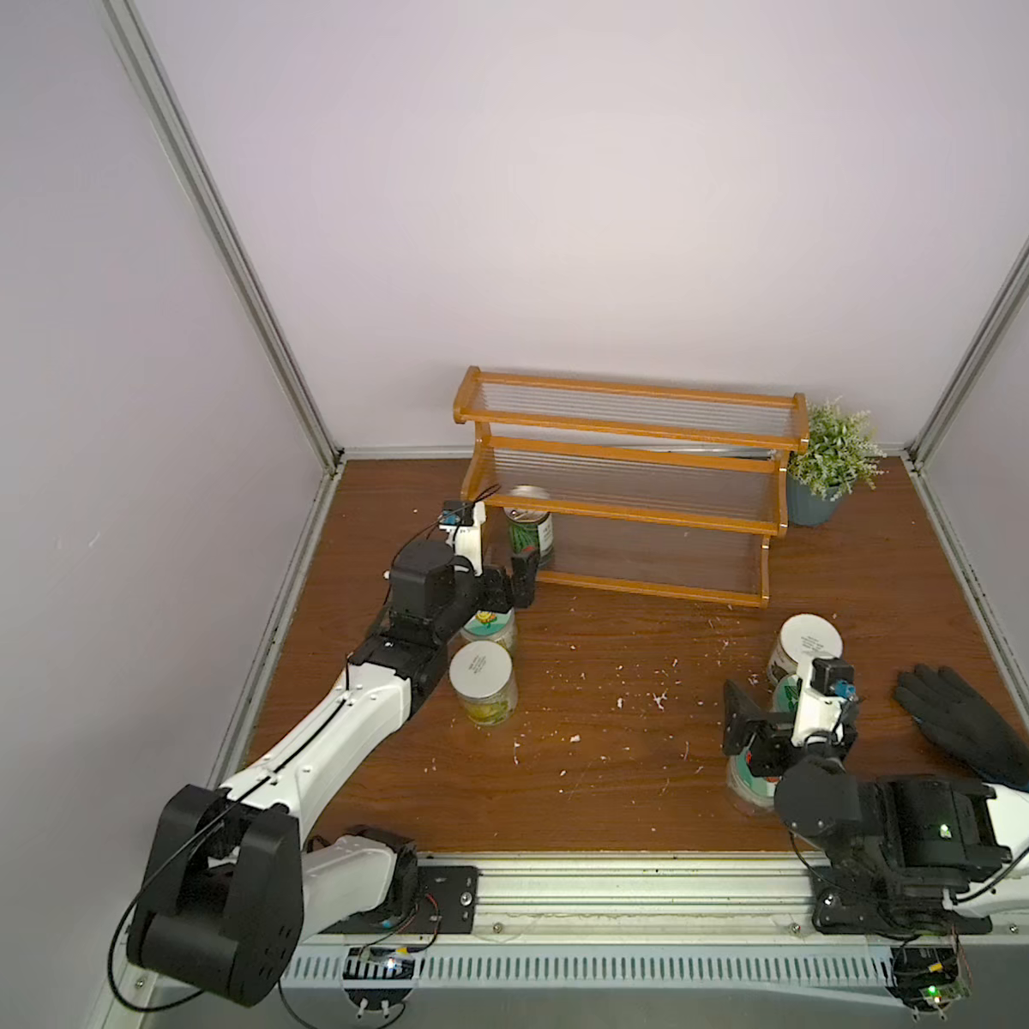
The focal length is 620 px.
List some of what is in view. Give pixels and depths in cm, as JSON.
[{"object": "small potted green plant", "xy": [842, 457], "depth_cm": 98.1}]
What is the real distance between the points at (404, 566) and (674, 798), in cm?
48.3
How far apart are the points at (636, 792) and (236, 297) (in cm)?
94.4
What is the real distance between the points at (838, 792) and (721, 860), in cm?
36.0
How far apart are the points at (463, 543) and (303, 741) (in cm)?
30.2
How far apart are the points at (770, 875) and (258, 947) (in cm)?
60.8
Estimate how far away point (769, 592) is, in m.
0.98
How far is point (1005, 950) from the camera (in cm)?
72.7
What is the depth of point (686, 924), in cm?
73.8
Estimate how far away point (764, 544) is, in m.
1.03
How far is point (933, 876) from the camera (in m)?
0.50
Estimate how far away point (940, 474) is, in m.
1.23
